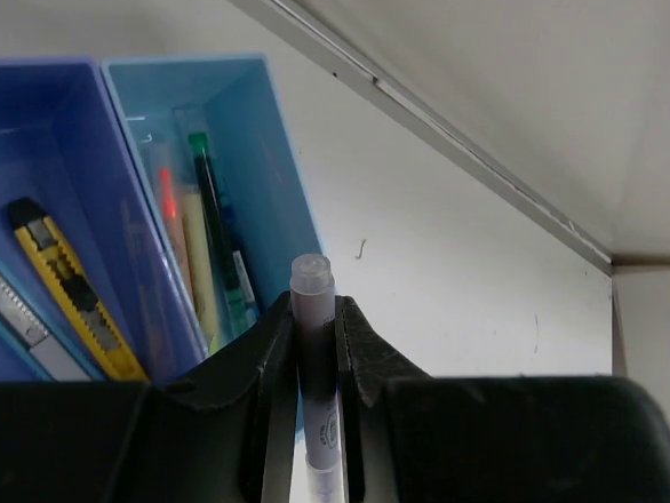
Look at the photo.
[request] Camera distance of the point at (637, 46)?
(A) 0.476 m (B) 0.195 m (C) 0.744 m (D) 0.305 m
[reply] D
[request] Estimate how far from the lens the point at (293, 257) is.
(A) 0.229 m (B) 0.068 m (C) 0.124 m (D) 0.037 m
[reply] A
[request] Say how far the point at (637, 46) is from the point at (391, 79).
(A) 0.301 m (B) 0.178 m
[reply] B
[request] In this image, which is closer: the point at (164, 9) or the point at (391, 79)?
(A) the point at (164, 9) (B) the point at (391, 79)
[reply] A
[request] what is distance of the point at (111, 220) to the camera
(A) 0.345 m (B) 0.645 m (C) 0.185 m
[reply] C
[request] Quick one: depth of the point at (231, 261)?
(A) 0.246 m (B) 0.522 m
[reply] A
[request] Need depth of the point at (14, 202) from the camera.
(A) 0.089 m (B) 0.184 m
[reply] B
[request] What's the spatial distance between the point at (111, 220) and the point at (231, 261)?
(A) 0.132 m (B) 0.040 m (C) 0.073 m
[reply] C
